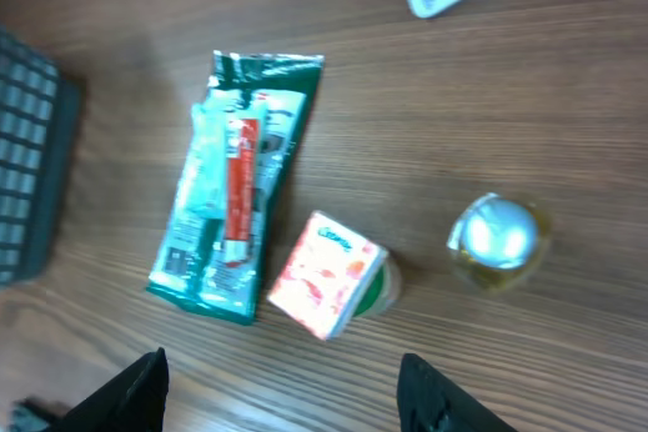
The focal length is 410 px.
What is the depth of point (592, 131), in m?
0.308
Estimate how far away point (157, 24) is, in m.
0.567
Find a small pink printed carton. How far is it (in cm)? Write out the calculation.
Position in the image: (333, 264)
Edge pixels: (299, 322), (352, 231)
Size in the image = √((352 − 299)² + (322 − 231)²) = 105 px
Actual size ≈ 7.1 cm
Distance = focal length × actual size ÷ size in the image = 410 × 7.1 ÷ 105 = 27.7 cm
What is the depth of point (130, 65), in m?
0.582
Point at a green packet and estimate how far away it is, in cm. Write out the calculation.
Position in the image: (212, 287)
Edge pixels: (196, 312), (266, 54)
Size in the image = √((266 − 196)² + (312 − 54)²) = 267 px
Actual size ≈ 29.9 cm
Distance = focal length × actual size ÷ size in the image = 410 × 29.9 ÷ 267 = 45.9 cm
